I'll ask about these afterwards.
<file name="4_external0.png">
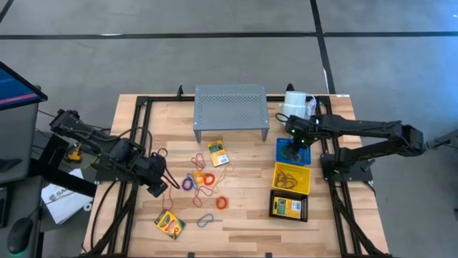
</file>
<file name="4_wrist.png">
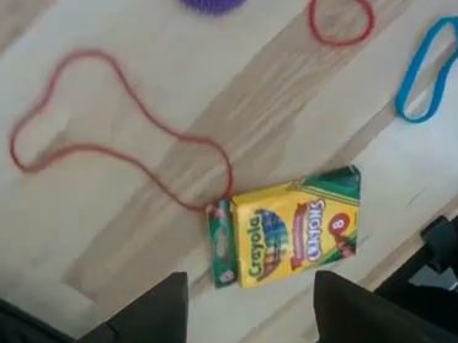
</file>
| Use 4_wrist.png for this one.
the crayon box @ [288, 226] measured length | 0.11 meters. |
